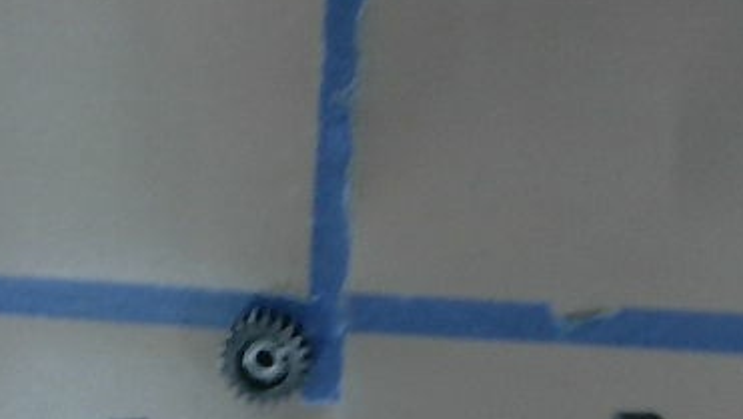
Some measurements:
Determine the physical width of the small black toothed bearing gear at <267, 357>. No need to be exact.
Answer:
roughly 22 millimeters
